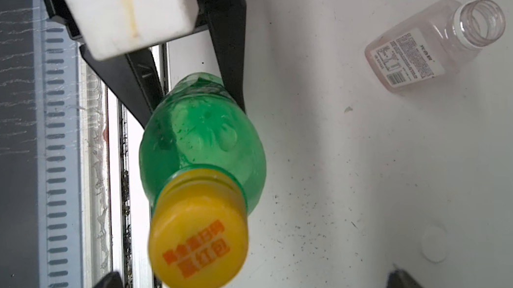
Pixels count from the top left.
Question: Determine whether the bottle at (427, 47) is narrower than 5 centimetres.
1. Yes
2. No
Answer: 2

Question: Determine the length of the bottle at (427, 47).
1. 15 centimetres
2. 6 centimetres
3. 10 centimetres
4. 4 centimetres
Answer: 1

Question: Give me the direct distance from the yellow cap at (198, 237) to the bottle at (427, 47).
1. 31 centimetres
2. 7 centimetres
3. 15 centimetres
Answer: 1

